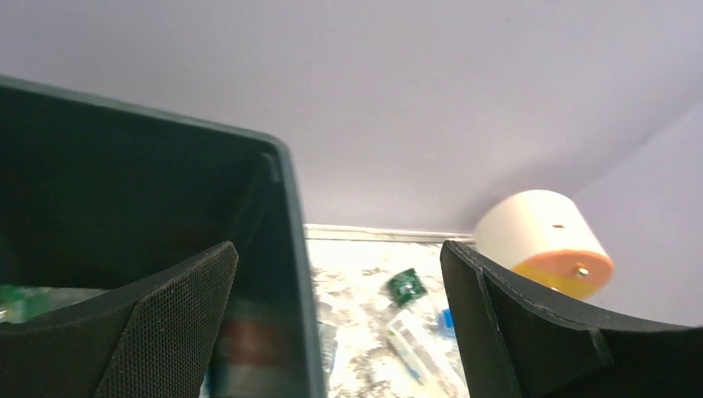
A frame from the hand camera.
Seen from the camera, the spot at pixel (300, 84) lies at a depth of 495 millimeters.
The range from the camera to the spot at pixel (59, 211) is 341 millimeters.
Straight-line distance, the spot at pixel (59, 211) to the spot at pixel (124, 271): 118 millimeters.
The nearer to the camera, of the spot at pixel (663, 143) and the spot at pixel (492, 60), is the spot at pixel (492, 60).
